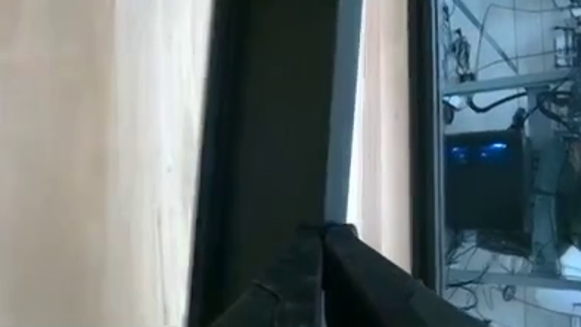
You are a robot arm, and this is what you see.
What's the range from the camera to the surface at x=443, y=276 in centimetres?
38.1
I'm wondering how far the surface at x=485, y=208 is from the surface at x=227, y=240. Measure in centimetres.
227.8
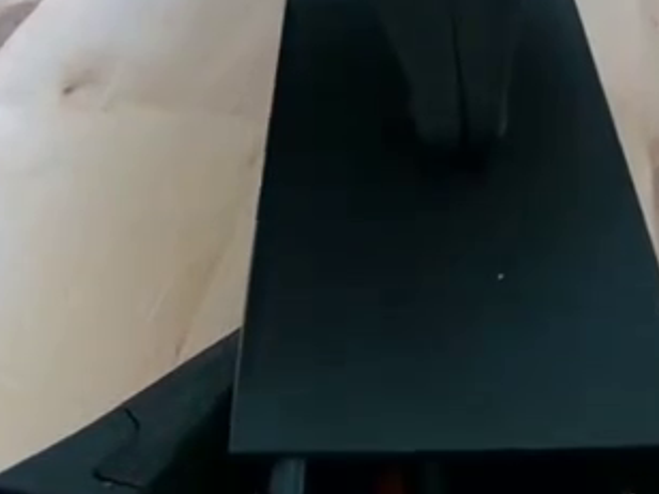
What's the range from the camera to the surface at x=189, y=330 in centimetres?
13.3
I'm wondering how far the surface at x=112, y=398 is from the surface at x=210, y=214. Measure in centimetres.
4.4
